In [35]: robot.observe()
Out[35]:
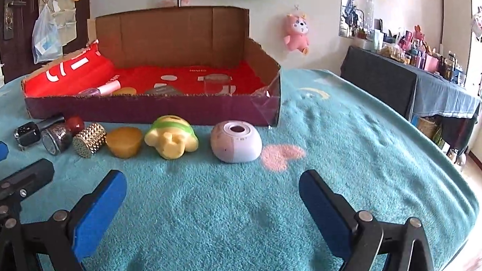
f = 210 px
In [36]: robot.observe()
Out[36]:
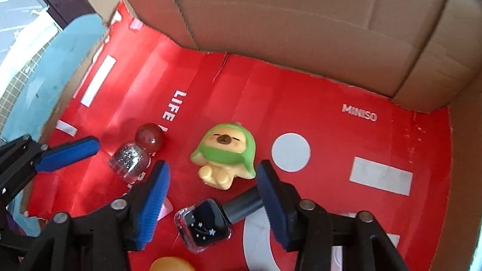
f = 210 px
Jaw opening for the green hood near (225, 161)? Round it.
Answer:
4 cm
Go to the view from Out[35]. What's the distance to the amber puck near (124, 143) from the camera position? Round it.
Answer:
18 cm
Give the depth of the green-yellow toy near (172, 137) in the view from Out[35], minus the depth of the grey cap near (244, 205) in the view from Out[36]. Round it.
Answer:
4 cm
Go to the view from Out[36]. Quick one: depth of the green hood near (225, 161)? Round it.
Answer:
13 cm
